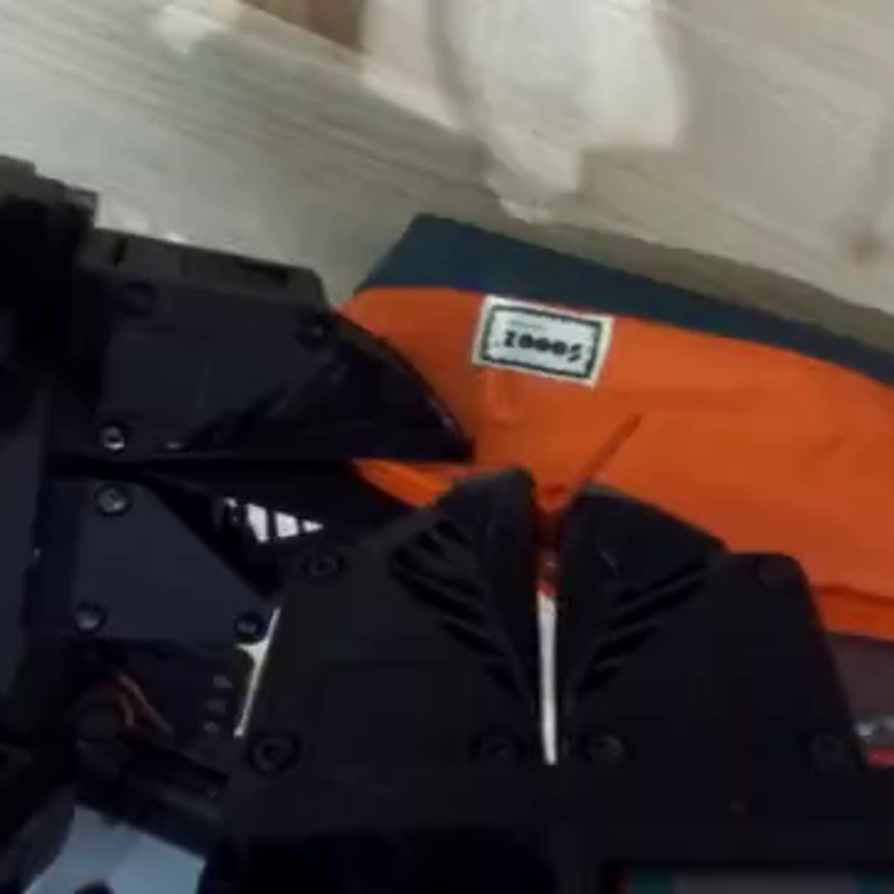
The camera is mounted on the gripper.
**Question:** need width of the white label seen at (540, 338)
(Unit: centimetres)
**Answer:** Probably around 1.8cm.

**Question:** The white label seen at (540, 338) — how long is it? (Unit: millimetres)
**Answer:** Roughly 36mm at its longest.

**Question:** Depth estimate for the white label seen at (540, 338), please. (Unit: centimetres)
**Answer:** Estimated at 25.4cm.

